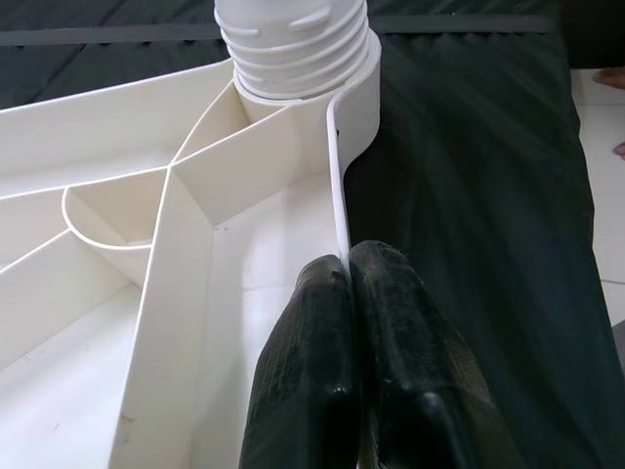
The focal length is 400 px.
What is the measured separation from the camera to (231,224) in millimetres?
181

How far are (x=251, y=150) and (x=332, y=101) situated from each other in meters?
0.039

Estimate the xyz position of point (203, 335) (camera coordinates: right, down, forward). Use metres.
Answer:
(-0.045, 0.040, 0.147)

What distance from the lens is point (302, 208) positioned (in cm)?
17.5

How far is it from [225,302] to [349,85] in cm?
10.4

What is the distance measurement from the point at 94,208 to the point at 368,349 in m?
0.154

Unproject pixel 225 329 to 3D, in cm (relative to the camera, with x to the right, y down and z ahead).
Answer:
(-3.7, 3.8, 14.9)

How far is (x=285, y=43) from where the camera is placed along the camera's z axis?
0.474 feet

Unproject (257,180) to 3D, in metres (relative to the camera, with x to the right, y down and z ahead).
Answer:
(-0.029, -0.022, 0.176)

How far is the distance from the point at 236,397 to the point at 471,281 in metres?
0.089

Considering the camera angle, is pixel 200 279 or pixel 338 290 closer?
pixel 338 290

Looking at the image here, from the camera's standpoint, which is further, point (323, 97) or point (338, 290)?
point (323, 97)

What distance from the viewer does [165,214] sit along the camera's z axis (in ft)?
0.483

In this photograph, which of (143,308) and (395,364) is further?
(143,308)

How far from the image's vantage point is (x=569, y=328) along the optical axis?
0.402ft

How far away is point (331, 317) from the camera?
63mm

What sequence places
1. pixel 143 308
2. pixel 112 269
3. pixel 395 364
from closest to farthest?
pixel 395 364 < pixel 143 308 < pixel 112 269

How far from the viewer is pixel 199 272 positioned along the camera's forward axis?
6.29 inches

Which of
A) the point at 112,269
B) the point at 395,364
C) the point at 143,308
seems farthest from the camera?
the point at 112,269

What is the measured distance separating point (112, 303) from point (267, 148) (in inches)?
3.88

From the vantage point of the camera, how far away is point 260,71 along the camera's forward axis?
0.155 metres

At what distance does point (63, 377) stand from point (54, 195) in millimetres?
78

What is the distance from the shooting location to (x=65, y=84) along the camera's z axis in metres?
0.235
